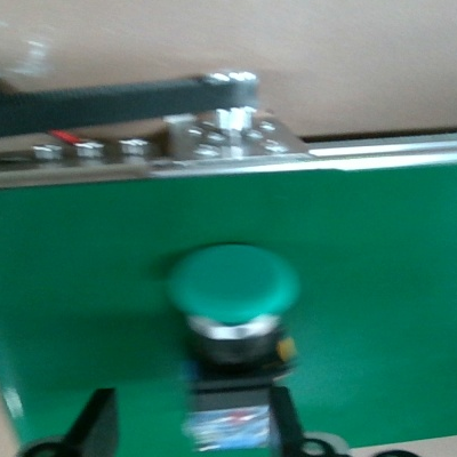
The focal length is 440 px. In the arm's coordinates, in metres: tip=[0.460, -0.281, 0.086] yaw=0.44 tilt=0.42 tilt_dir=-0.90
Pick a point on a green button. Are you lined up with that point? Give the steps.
Green button: at (232, 306)
Spot straight below the gripper: (191, 395)
Gap right in the image ≈ 0.017 m
Gap up in the image ≈ 0.040 m
Image right, in the arm's axes = (cos(yaw), sin(yaw)) = (cos(0.44), sin(0.44)) = (0.905, 0.426)
Image up, in the arm's axes = (-sin(yaw), cos(yaw)) = (-0.426, 0.905)
Move = gap right × image right + gap up × image up = 0.017 × (0.905, 0.426) + 0.040 × (-0.426, 0.905) = (-0.002, 0.043) m
Target = tip + move = (0.460, -0.281) + (-0.002, 0.043) = (0.458, -0.238) m
Length of the move = √((-0.002)² + 0.043²) = 0.043 m
Lined up (within 0.02 m)? 0.043 ≥ 0.02, so no
